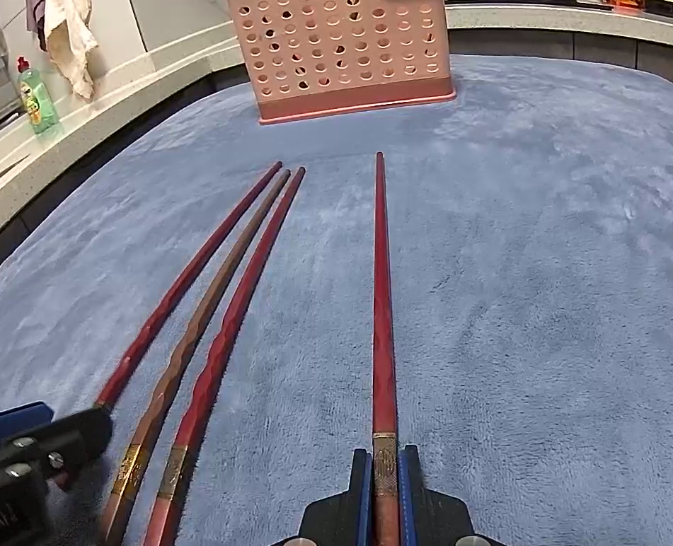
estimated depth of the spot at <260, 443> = 5.2 in
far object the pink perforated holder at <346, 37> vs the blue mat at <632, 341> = the pink perforated holder
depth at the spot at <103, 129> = 22.0 in
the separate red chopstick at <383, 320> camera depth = 6.4 in
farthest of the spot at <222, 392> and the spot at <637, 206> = the spot at <637, 206>
